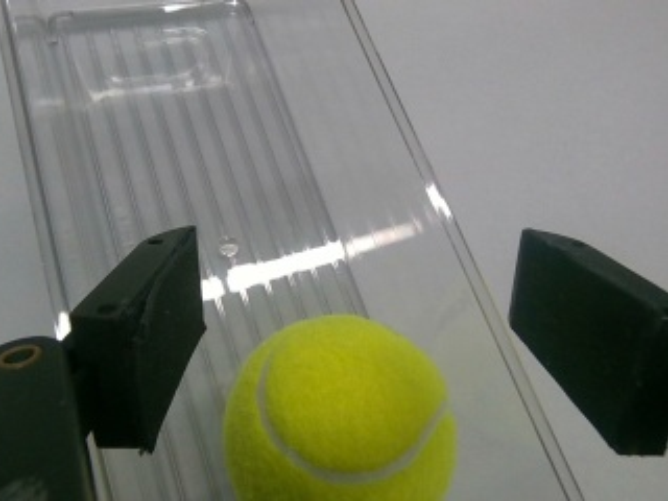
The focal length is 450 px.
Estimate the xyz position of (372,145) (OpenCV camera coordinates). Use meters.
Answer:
(0.018, -0.051, 0.221)

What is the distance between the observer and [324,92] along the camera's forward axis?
0.22m

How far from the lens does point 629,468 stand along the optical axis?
201 mm

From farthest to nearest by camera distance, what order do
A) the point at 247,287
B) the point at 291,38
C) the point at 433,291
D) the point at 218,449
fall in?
the point at 291,38, the point at 433,291, the point at 247,287, the point at 218,449

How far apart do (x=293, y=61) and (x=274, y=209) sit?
8.2 cm

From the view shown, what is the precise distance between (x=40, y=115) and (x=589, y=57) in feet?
0.99

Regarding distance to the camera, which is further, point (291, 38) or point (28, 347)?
point (291, 38)

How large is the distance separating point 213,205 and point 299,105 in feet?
0.22

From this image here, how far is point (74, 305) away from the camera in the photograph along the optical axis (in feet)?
0.53

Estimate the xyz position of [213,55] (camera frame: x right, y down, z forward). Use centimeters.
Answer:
(-5.7, -9.2, 21.1)

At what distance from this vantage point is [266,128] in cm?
20.7

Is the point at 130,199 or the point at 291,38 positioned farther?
the point at 291,38

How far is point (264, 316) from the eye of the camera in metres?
0.18

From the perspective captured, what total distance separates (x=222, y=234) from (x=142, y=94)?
7.4cm

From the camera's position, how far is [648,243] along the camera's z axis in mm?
246

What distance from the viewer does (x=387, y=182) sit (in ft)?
0.71

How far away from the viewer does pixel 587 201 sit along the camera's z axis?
9.64 inches

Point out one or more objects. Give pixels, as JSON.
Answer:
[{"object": "fuzzy yellow-green tennis ball", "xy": [339, 412]}]
